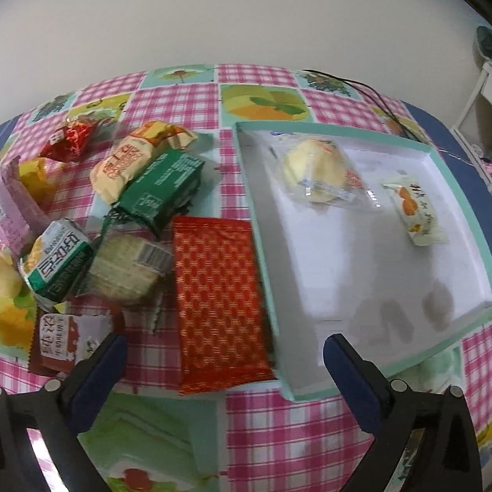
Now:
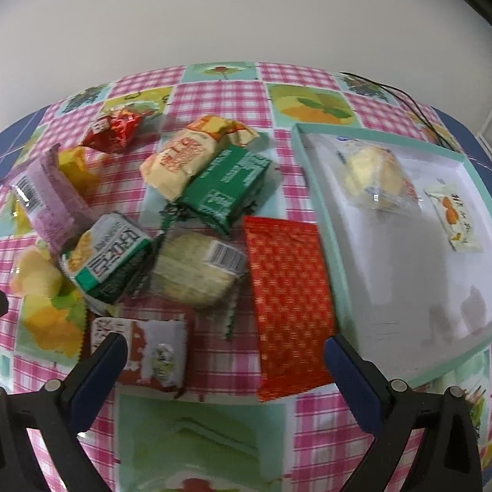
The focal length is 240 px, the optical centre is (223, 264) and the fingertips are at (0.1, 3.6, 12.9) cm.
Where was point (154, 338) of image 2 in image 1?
[85, 332]
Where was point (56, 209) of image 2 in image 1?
[14, 217]
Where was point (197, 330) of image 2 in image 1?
[127, 325]
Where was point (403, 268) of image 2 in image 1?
[347, 262]
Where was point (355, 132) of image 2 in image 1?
[304, 127]
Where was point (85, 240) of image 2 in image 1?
[38, 244]
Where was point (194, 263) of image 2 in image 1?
[124, 263]
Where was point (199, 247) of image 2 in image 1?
[129, 248]
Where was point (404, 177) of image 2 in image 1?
[347, 168]
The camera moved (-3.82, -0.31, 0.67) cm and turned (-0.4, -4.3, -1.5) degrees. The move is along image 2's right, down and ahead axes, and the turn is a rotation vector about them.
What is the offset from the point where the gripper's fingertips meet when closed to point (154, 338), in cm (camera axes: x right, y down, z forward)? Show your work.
Same point in image 1: (85, 332)
Lens distortion: too large to triangulate
Depth ~ 12.5 cm
Right of the camera ~ -3.8 cm
Down from the camera ~ 4.2 cm
From the fingertips = (right, down, depth) - fingertips = (-3.8, 4.2, 12.5) - (0.1, 3.6, 12.9) = (-3.9, 0.6, -0.4) cm
Is that point where the fingertips would close? maybe
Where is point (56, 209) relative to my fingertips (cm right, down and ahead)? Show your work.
Same point in image 1: (14, 217)
Lens distortion: too large to triangulate
Depth ~ 15.5 cm
Right of the camera ~ -13.4 cm
Down from the camera ~ -4.4 cm
From the fingertips = (right, down, depth) - fingertips = (-13.4, -4.4, 15.5) - (0.1, 3.6, 12.9) = (-13.5, -8.0, 2.6) cm
Is that point where the fingertips would close? no
